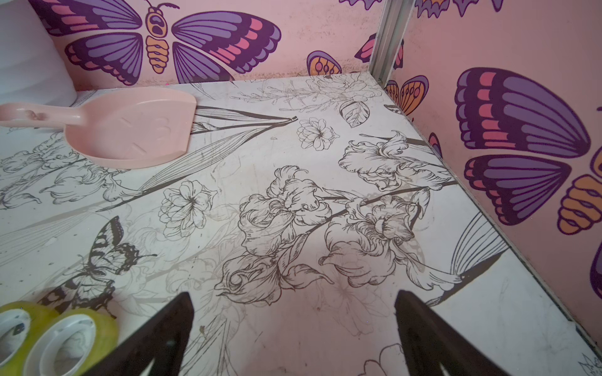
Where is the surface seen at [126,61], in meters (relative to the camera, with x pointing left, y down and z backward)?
(0.288, -0.196, -0.360)

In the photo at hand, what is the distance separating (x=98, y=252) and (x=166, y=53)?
32.3cm

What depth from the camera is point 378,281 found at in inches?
6.80

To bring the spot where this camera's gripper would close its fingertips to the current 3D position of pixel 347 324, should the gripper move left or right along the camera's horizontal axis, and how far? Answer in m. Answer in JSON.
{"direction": "right", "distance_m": 0.038}

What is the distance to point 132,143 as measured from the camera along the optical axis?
26.3 cm

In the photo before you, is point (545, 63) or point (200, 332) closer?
point (200, 332)

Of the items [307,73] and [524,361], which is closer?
[524,361]

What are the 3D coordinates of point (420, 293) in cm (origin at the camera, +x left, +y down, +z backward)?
(-10.0, 8.0, -16.8)

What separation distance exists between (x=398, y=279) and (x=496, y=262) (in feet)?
0.301

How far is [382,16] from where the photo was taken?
0.370m

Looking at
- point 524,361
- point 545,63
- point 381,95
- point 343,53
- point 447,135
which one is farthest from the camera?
point 343,53

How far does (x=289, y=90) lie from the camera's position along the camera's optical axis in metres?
0.357

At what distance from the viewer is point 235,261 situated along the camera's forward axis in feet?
0.591

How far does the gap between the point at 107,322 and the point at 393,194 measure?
26.0 centimetres

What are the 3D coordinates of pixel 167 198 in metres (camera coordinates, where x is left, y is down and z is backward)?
(0.131, 0.013, -0.218)

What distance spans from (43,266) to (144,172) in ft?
0.348

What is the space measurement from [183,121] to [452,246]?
34.0 centimetres

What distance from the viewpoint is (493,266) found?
18.3 centimetres

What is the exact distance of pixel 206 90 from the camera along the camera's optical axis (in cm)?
34.7

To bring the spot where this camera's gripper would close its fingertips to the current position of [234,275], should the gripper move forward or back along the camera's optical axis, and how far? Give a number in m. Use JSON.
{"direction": "forward", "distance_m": 0.078}

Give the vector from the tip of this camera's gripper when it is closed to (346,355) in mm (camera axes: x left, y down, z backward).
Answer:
(-34, 57, -48)

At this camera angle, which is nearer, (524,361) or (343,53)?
(524,361)

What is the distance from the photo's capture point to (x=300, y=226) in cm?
20.2

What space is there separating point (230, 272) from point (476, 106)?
0.329 meters

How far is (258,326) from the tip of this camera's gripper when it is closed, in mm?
77

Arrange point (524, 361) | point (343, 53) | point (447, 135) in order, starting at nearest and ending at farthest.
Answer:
1. point (524, 361)
2. point (447, 135)
3. point (343, 53)

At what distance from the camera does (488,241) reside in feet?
0.647
